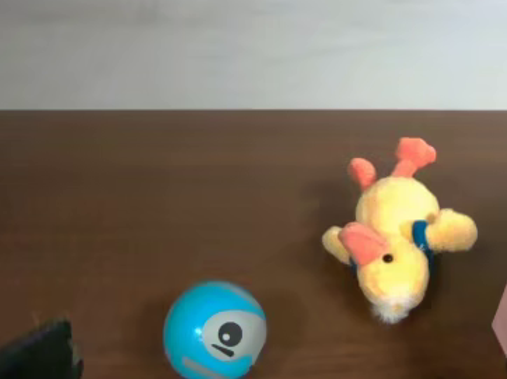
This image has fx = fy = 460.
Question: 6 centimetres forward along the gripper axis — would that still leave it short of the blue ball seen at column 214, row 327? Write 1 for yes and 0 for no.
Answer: 1

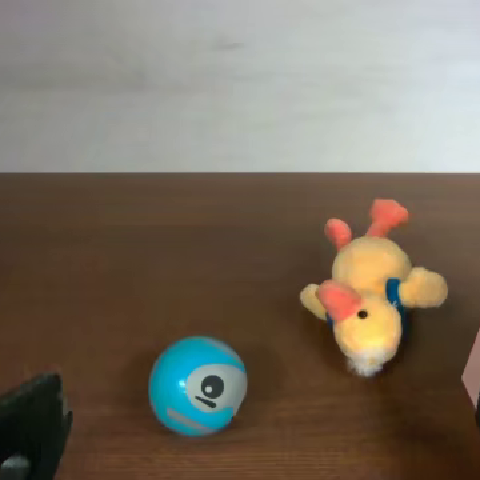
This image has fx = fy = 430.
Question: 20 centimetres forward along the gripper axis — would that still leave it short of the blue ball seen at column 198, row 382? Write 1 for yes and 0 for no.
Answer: 0

